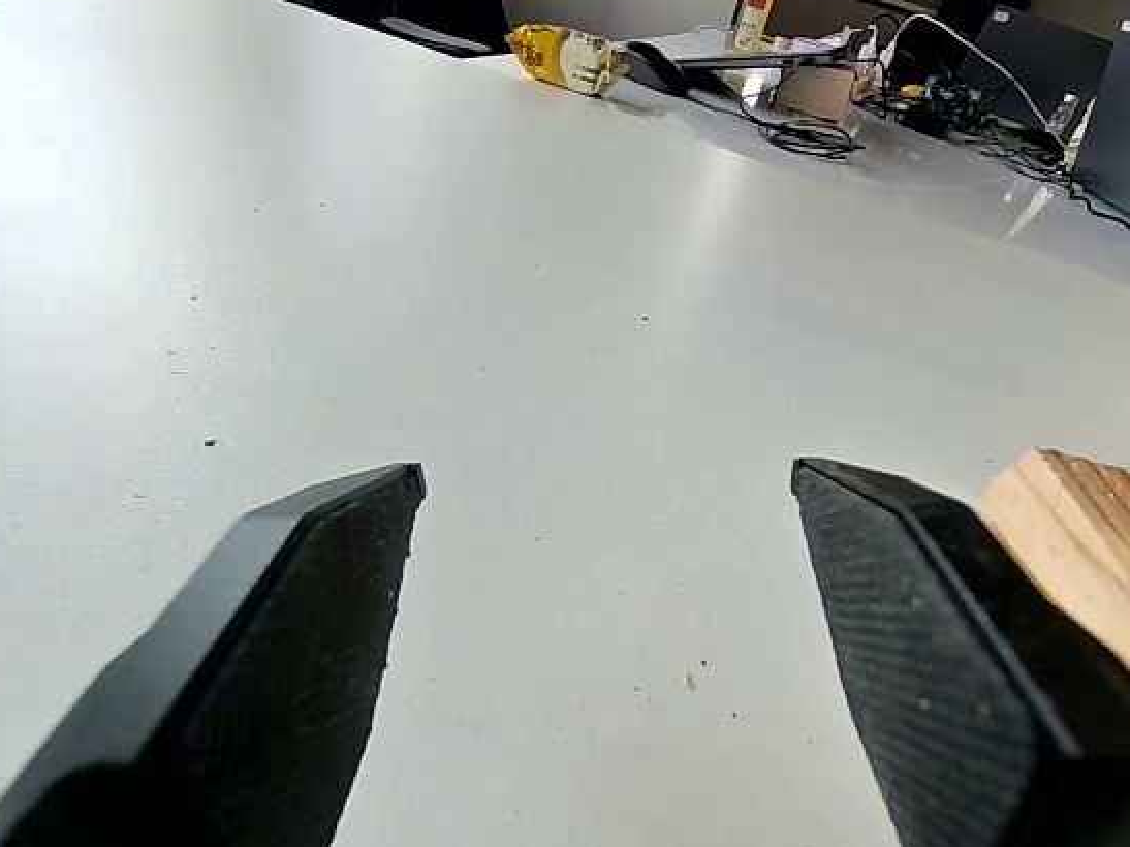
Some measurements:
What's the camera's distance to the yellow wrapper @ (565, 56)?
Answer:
Roughly 0.554 m.
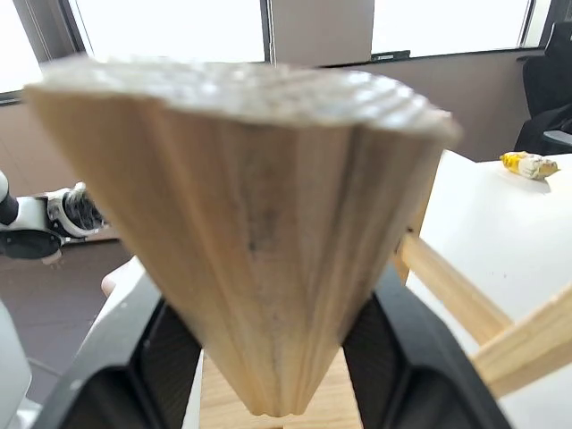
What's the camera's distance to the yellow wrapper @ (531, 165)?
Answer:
Roughly 0.577 m.
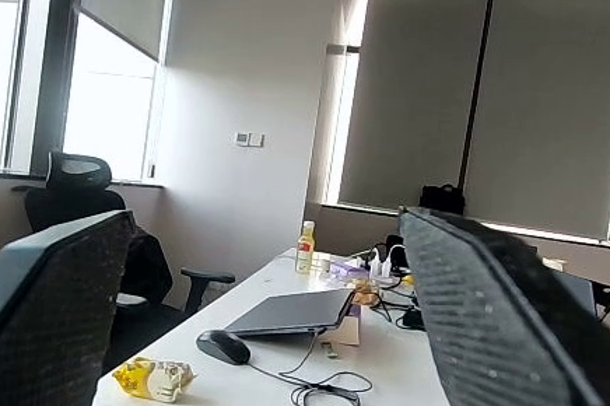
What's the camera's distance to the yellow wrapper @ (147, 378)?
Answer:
Roughly 0.556 m.
